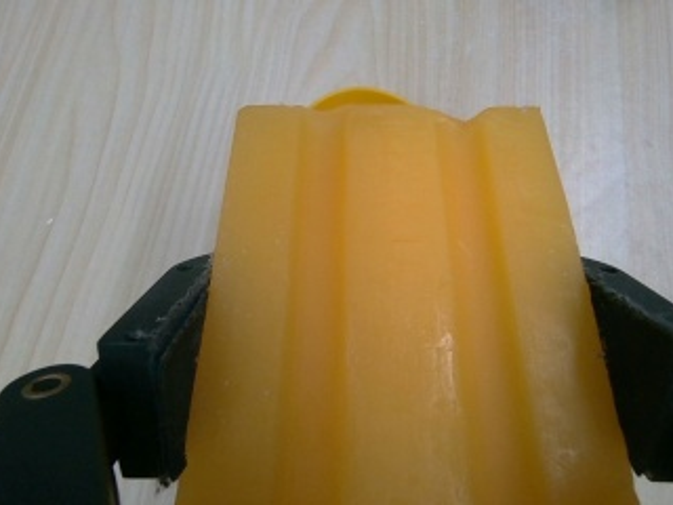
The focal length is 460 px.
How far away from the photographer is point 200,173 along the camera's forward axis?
8.76 inches

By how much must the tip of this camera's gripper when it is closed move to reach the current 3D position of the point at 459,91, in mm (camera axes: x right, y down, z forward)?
(47, -86, 107)

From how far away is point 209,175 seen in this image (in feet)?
0.727

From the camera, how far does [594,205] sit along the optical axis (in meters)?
0.197

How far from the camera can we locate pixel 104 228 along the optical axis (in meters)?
0.219

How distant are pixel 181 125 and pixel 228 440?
0.641 ft

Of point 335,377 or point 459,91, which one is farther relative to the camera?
point 459,91

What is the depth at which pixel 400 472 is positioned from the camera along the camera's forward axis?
68 millimetres

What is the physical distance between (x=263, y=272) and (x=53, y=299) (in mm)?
174

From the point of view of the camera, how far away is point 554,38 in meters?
0.223

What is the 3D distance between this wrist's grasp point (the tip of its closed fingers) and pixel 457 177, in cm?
3.5

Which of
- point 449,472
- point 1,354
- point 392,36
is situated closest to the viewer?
point 449,472

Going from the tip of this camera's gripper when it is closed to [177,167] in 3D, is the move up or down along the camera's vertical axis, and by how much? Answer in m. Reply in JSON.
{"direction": "up", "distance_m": 0.049}

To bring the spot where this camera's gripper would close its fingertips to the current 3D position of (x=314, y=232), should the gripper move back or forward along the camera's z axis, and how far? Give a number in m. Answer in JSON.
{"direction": "back", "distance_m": 0.029}

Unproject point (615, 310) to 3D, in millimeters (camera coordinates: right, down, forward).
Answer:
(47, 10, 75)

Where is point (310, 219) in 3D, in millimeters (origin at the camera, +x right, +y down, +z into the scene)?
(-5, -6, 86)

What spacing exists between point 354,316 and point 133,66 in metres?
0.230

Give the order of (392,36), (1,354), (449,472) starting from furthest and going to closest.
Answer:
(392,36)
(1,354)
(449,472)

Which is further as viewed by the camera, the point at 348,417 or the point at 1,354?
the point at 1,354

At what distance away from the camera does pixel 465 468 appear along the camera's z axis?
0.224ft

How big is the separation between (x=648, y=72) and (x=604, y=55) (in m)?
0.022

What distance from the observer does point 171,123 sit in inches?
9.17

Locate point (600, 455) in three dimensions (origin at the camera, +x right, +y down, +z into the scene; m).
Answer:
(0.040, 0.031, 0.068)

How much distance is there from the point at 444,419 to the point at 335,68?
201 mm

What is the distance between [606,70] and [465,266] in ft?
0.637

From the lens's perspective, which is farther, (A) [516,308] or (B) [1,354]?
(B) [1,354]

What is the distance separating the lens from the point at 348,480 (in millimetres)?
68
